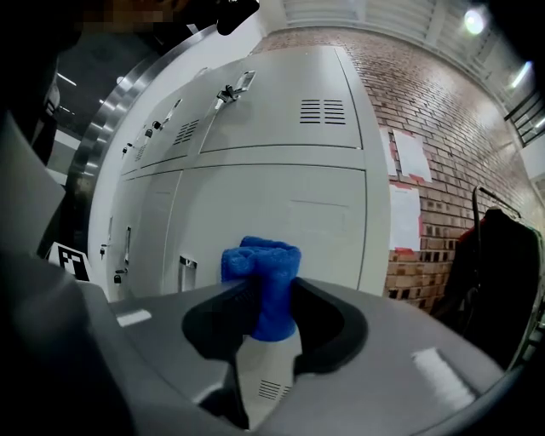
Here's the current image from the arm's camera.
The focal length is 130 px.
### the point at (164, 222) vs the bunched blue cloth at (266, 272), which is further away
point at (164, 222)

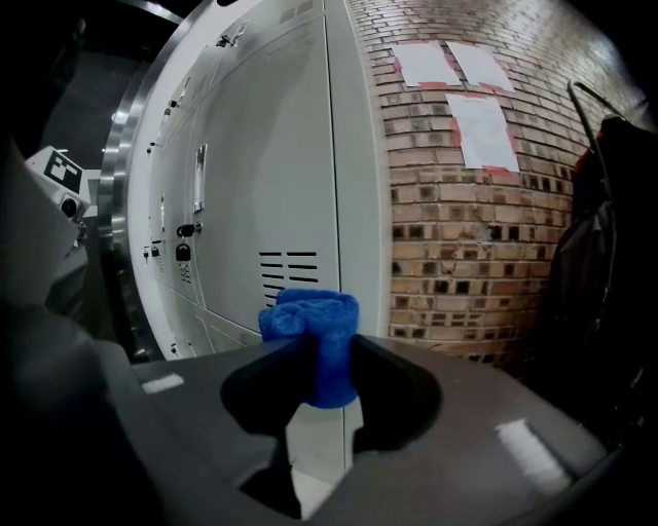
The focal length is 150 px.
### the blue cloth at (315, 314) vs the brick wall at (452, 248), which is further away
brick wall

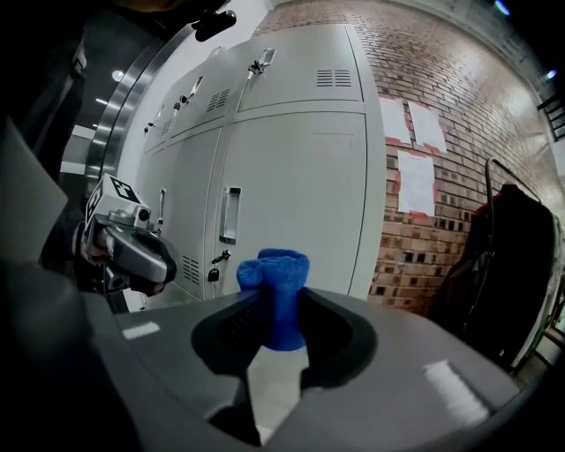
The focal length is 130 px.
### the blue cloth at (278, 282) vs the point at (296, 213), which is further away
point at (296, 213)

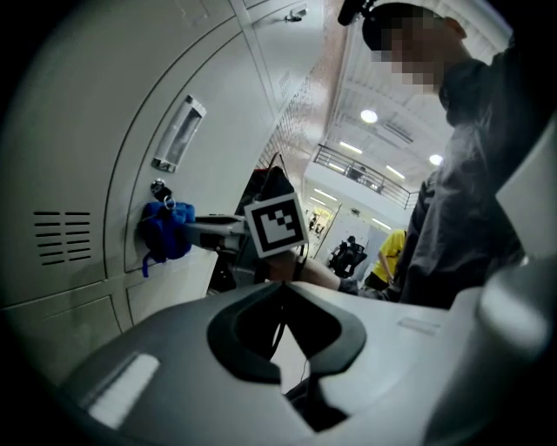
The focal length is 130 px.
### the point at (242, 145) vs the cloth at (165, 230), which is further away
point at (242, 145)

